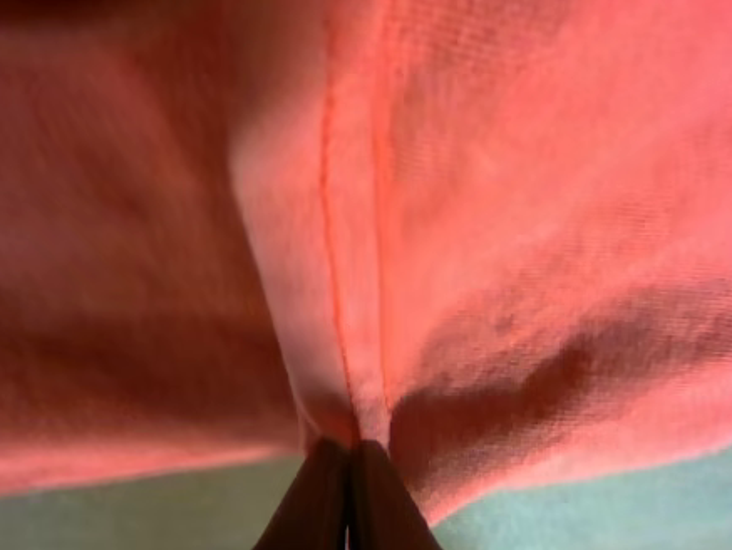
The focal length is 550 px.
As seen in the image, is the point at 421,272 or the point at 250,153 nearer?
the point at 250,153

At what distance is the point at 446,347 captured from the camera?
0.352 feet

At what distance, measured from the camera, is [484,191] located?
0.084 metres

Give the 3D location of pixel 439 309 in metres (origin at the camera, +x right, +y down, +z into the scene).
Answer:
(0.013, 0.006, 0.100)

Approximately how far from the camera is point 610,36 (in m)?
0.071

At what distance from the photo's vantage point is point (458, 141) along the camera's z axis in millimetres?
77

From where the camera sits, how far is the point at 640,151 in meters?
0.087

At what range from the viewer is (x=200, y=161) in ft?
0.225

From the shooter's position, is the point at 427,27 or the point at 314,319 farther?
the point at 314,319

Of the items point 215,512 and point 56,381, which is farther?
point 215,512

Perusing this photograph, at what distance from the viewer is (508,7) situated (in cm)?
6.5

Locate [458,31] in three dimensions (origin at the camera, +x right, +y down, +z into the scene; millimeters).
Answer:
(11, -30, 66)

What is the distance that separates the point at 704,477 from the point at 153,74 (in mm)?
209

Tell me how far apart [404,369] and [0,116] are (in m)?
0.078

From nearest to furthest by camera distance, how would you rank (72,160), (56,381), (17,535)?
(72,160) → (56,381) → (17,535)

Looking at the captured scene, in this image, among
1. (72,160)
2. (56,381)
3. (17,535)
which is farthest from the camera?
(17,535)

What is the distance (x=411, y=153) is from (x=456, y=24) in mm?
18

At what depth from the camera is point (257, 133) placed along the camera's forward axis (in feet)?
0.219

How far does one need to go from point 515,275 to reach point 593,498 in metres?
0.118

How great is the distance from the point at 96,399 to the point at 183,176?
4.4cm

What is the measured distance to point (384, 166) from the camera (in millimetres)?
77

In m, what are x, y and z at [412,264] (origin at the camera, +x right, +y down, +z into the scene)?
(0.008, -0.002, 0.090)
